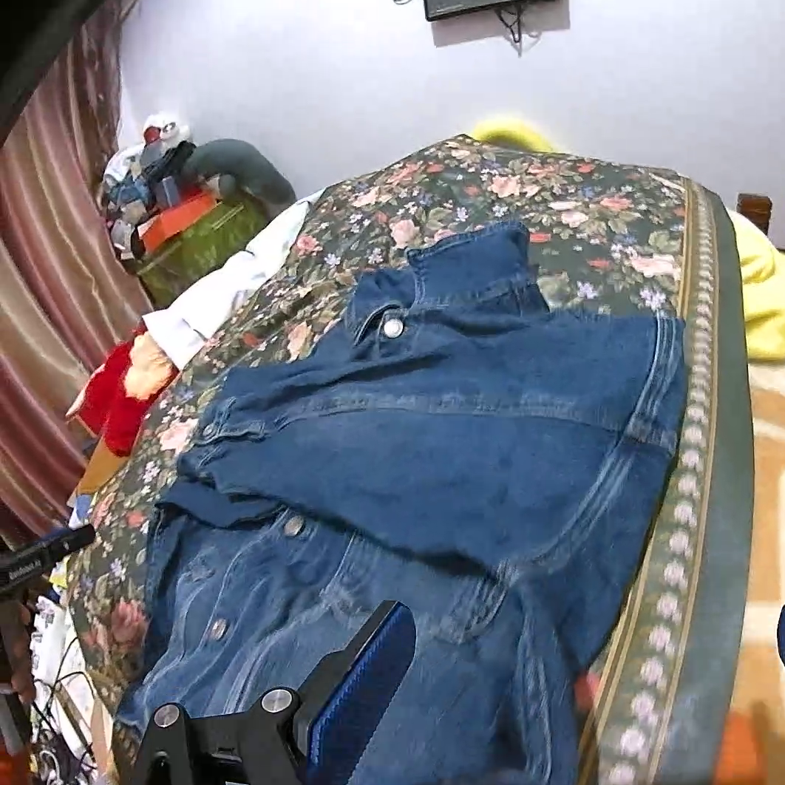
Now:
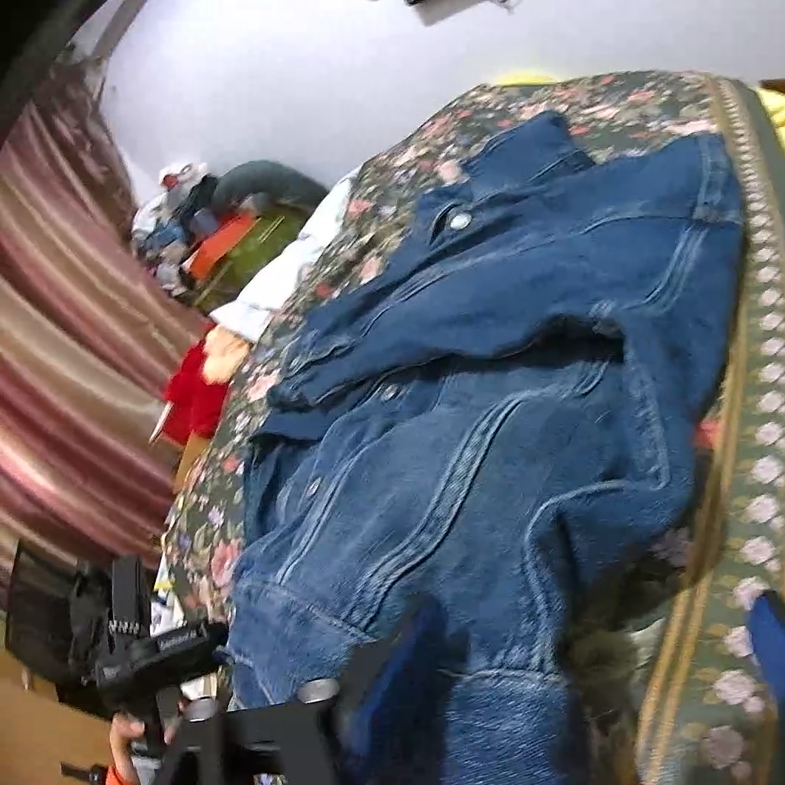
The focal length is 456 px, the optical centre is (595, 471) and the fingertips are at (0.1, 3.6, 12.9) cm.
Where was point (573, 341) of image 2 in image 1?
[473, 565]
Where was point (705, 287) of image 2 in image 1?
[617, 531]
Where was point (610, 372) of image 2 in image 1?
[506, 613]
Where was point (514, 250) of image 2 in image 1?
[436, 408]
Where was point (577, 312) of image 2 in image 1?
[480, 558]
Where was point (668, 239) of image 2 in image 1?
[593, 460]
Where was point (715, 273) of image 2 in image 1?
[631, 519]
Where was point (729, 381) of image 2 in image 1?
[619, 631]
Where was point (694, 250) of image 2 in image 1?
[615, 485]
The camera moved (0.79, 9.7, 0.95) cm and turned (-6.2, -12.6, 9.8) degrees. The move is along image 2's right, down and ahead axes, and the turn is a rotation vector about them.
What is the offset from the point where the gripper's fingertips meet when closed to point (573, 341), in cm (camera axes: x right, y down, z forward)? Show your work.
Match in image 1: (473, 565)
Lens distortion: small
Corrected for the turn = (473, 565) rotated by (6.2, 12.6, -9.8) degrees = (590, 523)
Shift in y = 523 - 341 = 182 px
Pixels from centre = 523 - 471 = 52 px
Depth = (focal length × move down - pixels from centre × move ahead) / shift = (456 × 9.7 - 52 × 0.95) / 182 = (4423.2 - 49.4) / 182 = 4373.8 / 182 = 24.0 cm
Right of the camera ≈ -1.2 cm
Down from the camera ≈ -7.0 cm
Offset = (right, down, depth) - fingertips = (-1.2, -7.0, 24.0) - (0.1, 3.6, 12.9) = (-1.3, -10.6, 11.1) cm
Between the fingers? no
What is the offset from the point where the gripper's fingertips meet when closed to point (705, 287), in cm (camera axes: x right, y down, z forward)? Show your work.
Match in image 1: (617, 531)
Lens distortion: too large to triangulate
Estimated depth ≈ 22.0 cm
Right of the camera ≈ 5.8 cm
Down from the camera ≈ -9.7 cm
Offset = (right, down, depth) - fingertips = (5.8, -9.7, 22.0) - (0.1, 3.6, 12.9) = (5.7, -13.3, 9.1) cm
Between the fingers? no
